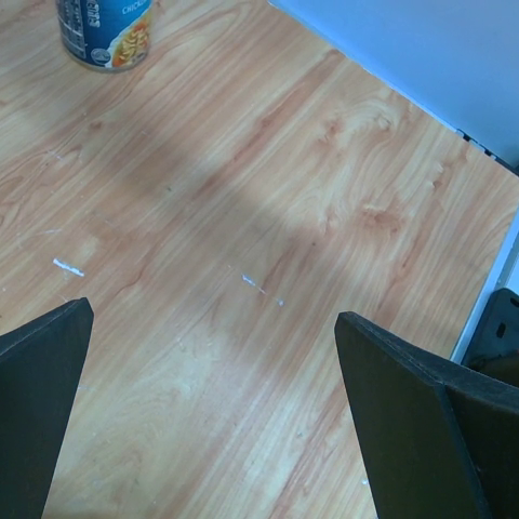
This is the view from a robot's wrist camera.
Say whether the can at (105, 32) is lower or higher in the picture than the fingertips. Higher.
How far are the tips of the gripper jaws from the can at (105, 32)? About 0.312 m.
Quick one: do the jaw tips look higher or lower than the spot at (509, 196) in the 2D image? Lower.
